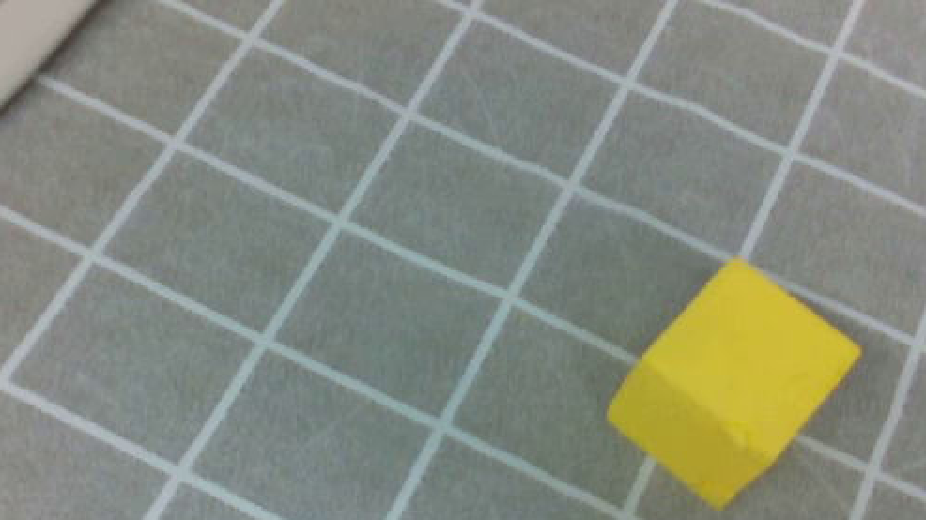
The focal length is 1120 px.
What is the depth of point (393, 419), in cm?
27.1
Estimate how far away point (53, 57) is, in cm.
30.5
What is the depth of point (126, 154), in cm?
29.5
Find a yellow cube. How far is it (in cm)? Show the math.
Location: (731, 382)
Endpoints: (662, 464), (797, 300)
Apparent span = √((797 - 662)² + (464 - 300)²) = 212 px
Actual span ≈ 4.8 cm
Depth = focal length · actual span / apparent span = 1120 · 4.8 / 212 = 25.4 cm
